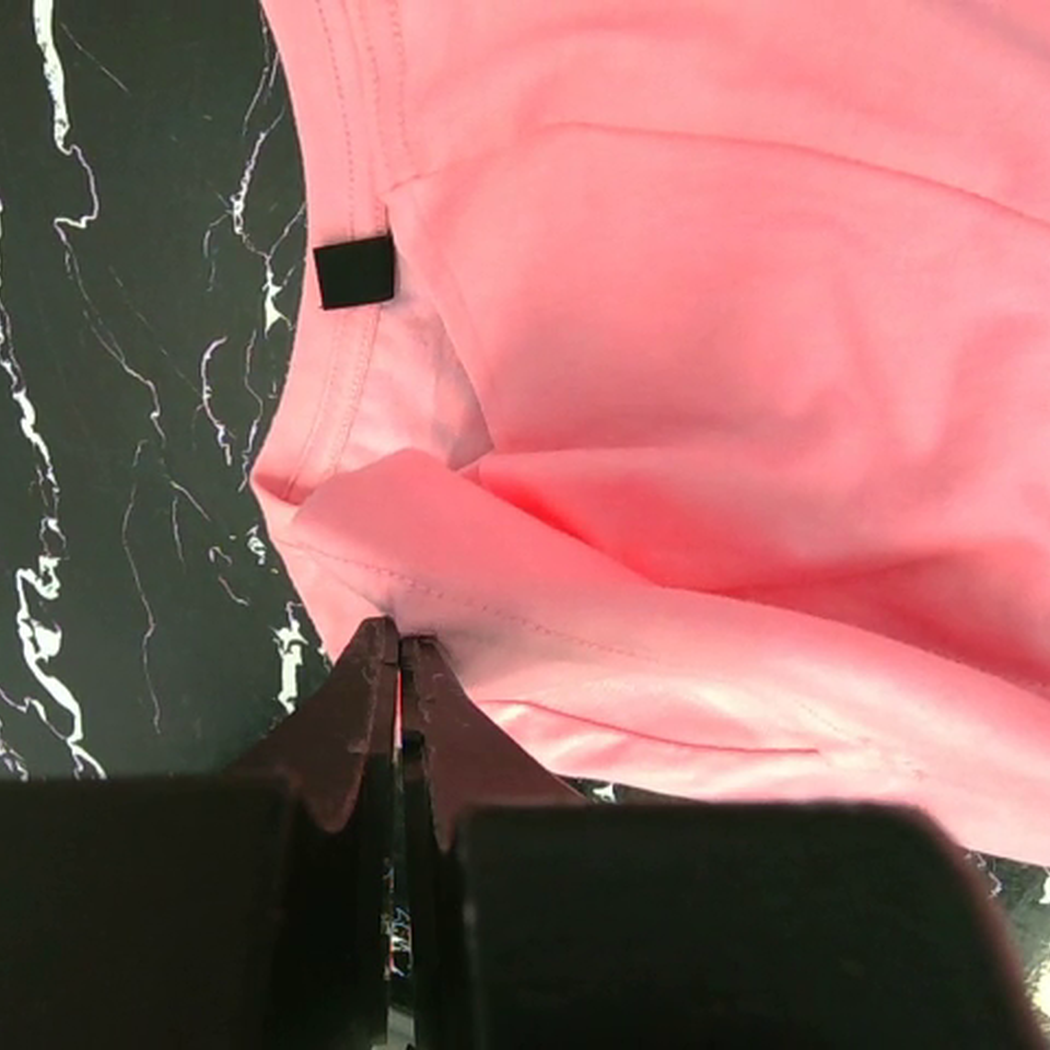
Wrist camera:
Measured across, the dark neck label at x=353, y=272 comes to 2.1 cm.
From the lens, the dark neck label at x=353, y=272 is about 21.3 cm away.
